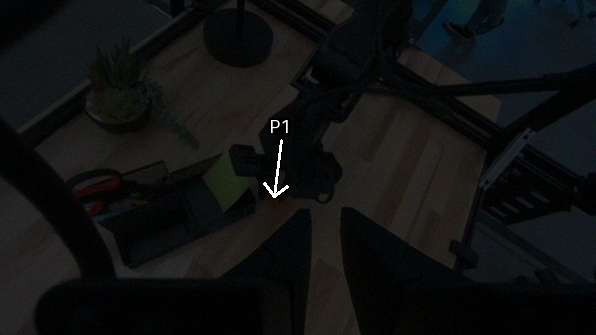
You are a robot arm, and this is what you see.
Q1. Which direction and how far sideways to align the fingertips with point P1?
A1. 5.8 centimetres to the left.

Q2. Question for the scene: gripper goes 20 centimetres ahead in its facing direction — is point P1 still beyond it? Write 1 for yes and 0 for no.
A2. 1

